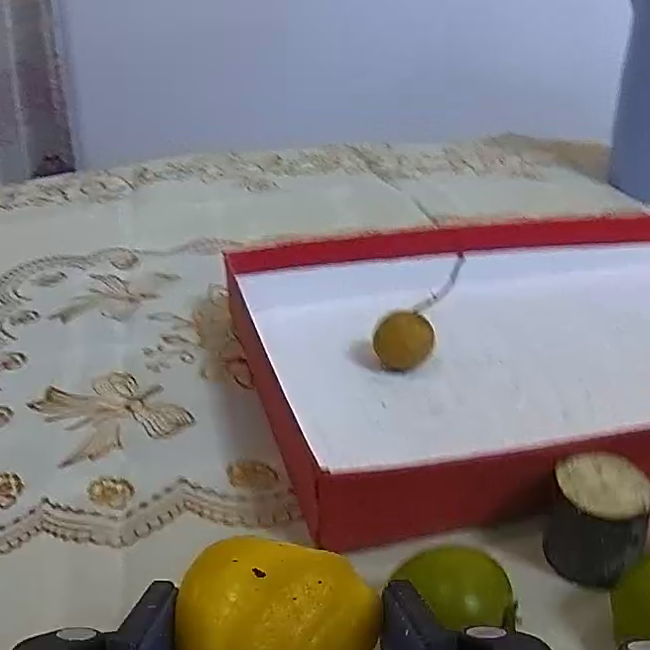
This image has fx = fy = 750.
If the small brown round fruit at <405, 336>'s image x-coordinate (increasing rightward) were mistakenly reported using the yellow fruit at <278, 627>'s, would the value be too small or too large? Answer: too small
Judging sizes from this photo as if everything were the same distance away, would you underestimate or overestimate the size of the yellow fruit at <278, 627> relative to the small brown round fruit at <405, 336>? Answer: overestimate
If a fog effect that thickens with distance were added to this image, which of the small brown round fruit at <405, 336> or the yellow fruit at <278, 627> would stay more clearly visible? Answer: the yellow fruit
Suppose a calibration error shifted a marker from the small brown round fruit at <405, 336> to the yellow fruit at <278, 627>. In which direction is the shift, right or left? Answer: left
If you stood opposite the camera facing the lens, which side is the red box at <586, 291> on, left or right? Answer: left
